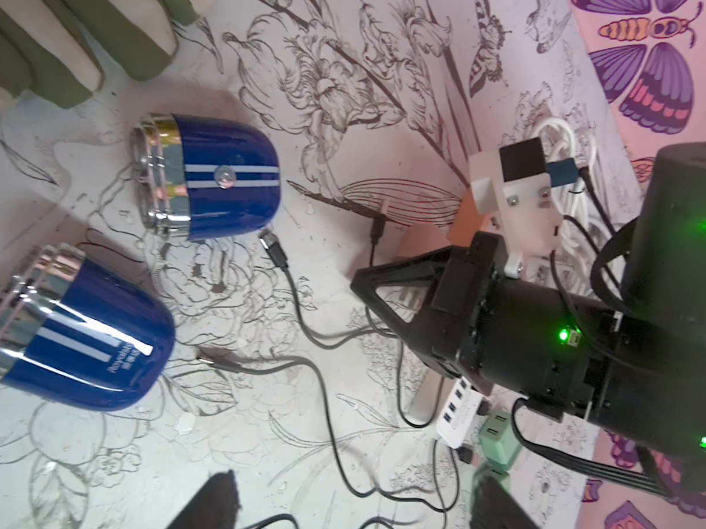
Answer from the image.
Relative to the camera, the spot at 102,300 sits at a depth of 16.6 cm.
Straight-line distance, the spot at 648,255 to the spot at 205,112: 22.1 cm.
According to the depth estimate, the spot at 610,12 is 49.6 cm from the camera.
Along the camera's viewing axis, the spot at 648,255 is 15.0 cm out.
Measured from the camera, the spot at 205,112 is 21.9 cm away.
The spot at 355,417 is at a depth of 30.6 cm.
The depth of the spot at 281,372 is 26.1 cm.
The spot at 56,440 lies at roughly 18.6 cm from the camera.
